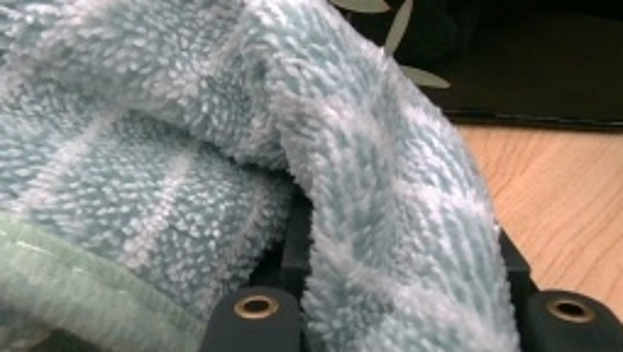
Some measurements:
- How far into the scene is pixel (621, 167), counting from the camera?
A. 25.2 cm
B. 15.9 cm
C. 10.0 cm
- B.
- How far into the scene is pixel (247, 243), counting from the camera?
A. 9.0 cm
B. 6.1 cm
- A.
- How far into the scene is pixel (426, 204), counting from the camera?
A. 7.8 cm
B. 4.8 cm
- A.
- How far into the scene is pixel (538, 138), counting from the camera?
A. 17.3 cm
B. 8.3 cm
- A.
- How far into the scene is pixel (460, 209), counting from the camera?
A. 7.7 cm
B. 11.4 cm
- A.
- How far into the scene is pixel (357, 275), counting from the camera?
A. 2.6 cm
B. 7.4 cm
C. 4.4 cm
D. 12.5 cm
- B.
